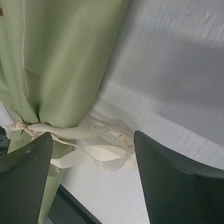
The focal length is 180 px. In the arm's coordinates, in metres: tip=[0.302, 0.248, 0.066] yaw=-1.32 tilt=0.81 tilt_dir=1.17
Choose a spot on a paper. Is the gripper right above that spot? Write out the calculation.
Paper: pixel (57, 61)
Where the gripper would land: (126, 115)
Offset right in the picture ≈ -0.050 m
Offset up in the picture ≈ 0.054 m
Picture right, in the arm's axes = (cos(yaw), sin(yaw)) = (cos(-1.32), sin(-1.32)) = (0.248, -0.969)
Picture up, in the arm's axes = (-sin(yaw), cos(yaw)) = (0.969, 0.248)
Move = offset right × picture right + offset up × picture up = -0.050 × (0.248, -0.969) + 0.054 × (0.969, 0.248) = (0.040, 0.062) m
New position = tip + move = (0.302, 0.248) + (0.040, 0.062) = (0.342, 0.310) m
Length of the move = √(0.040² + 0.062²) = 0.074 m
Lined up (within 0.02 m)? 0.074 ≥ 0.02, so no
